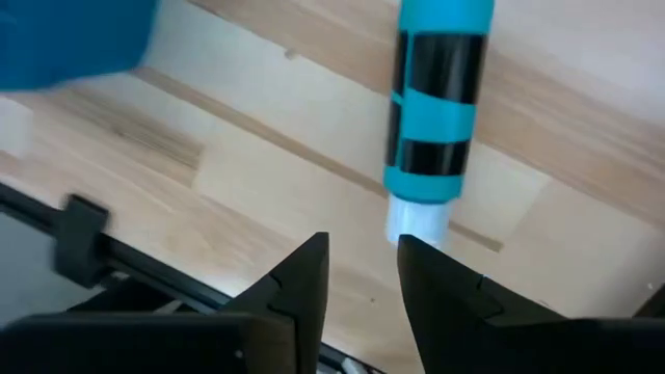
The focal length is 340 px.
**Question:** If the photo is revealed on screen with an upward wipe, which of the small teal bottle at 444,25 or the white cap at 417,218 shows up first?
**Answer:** The white cap.

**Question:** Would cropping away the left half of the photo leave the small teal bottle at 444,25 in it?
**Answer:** Yes.

